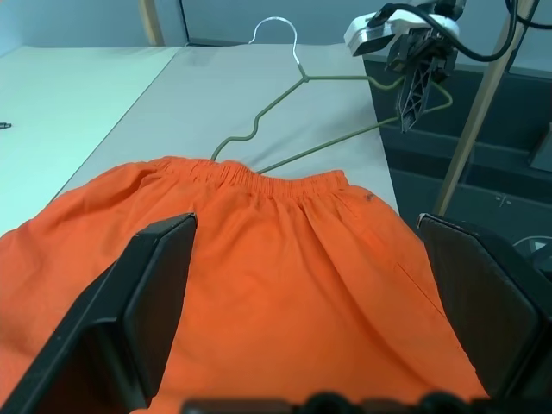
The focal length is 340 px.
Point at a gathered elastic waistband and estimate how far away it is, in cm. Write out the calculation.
Location: (230, 172)
Edges: (165, 170), (347, 186)
Size in the image = √((347 - 165)² + (186 - 170)²) = 183 px
Real size ≈ 19.9 cm
Distance from the camera = focal length · real size / size in the image = 340 · 19.9 / 183 = 37.0 cm
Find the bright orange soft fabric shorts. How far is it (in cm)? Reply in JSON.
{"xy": [311, 292], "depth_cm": 25.1}
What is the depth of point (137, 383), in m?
0.068
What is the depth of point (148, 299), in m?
0.068
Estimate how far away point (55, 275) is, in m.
0.287
